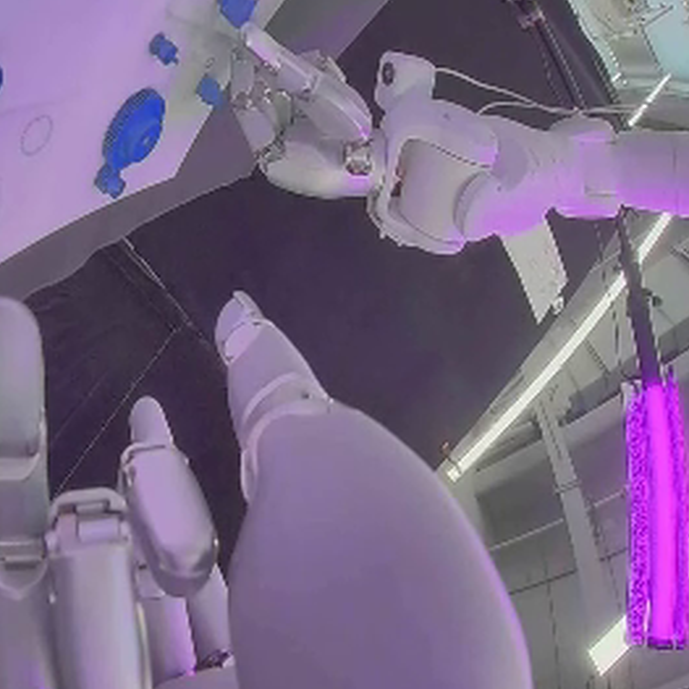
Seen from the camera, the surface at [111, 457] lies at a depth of 25.4 in.
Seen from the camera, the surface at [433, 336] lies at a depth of 46.3 in.
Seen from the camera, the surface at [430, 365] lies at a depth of 46.8 in.
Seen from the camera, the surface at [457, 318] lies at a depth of 46.8 in.
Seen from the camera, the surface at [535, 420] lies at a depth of 98.3 in.
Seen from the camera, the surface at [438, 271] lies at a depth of 45.2 in.
